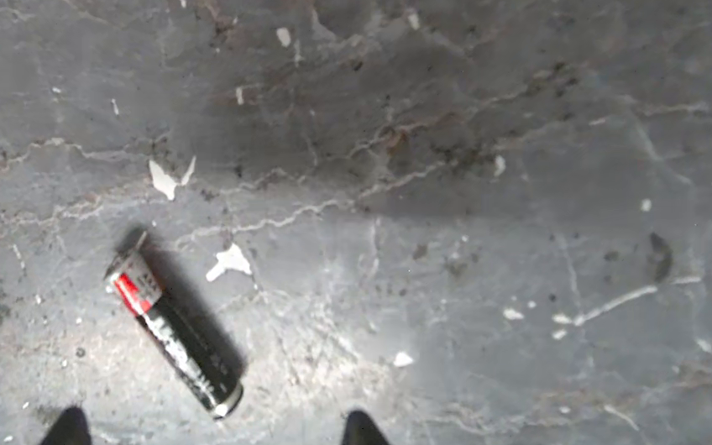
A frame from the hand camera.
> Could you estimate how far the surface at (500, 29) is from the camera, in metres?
I'd say 0.124m.
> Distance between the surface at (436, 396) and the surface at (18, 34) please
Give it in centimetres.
~12.9cm
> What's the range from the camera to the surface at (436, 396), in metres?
0.153m, roughly.
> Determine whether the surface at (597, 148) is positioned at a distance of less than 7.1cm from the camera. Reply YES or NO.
NO.
